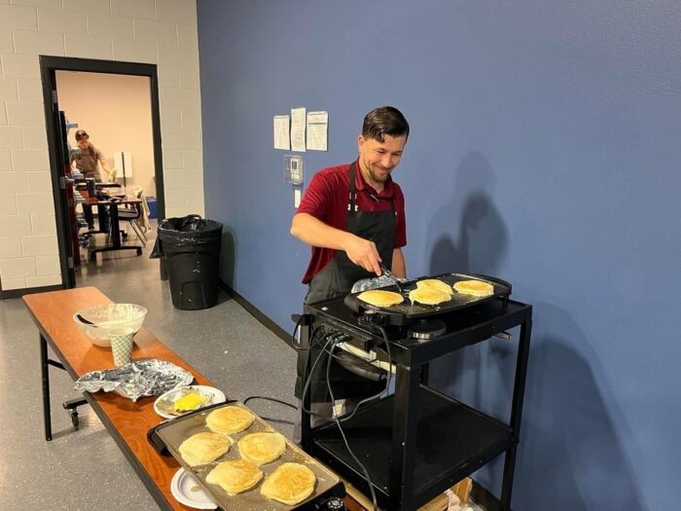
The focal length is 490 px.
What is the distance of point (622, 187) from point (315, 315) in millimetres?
999

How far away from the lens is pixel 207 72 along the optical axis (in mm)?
4684

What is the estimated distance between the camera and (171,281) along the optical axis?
427cm

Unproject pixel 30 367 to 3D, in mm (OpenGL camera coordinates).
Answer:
(-2009, -725, -3176)

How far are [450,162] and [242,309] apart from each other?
2.80 m

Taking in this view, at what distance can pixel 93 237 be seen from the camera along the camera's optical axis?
682 centimetres

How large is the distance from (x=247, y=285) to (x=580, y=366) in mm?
3113

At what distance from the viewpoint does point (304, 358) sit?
57.1 inches

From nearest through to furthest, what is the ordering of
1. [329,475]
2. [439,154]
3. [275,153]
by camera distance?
[329,475], [439,154], [275,153]

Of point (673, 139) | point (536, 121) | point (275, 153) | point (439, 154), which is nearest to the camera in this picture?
point (673, 139)

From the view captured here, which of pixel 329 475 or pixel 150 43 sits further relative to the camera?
pixel 150 43

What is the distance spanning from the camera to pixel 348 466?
1.35 metres

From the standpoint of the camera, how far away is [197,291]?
14.0ft

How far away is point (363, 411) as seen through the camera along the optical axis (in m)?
1.60

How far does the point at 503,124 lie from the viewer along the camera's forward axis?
1.82 m

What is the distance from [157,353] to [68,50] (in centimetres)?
368

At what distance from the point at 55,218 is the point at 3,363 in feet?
5.67

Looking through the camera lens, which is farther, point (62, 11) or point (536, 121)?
point (62, 11)

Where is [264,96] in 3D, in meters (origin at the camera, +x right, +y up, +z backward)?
(-0.57, 1.18, -3.65)

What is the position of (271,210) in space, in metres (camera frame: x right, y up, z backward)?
(-0.52, 0.34, -3.72)

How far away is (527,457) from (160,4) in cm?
479

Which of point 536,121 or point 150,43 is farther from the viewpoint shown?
point 150,43

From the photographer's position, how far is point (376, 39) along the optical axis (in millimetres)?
2438
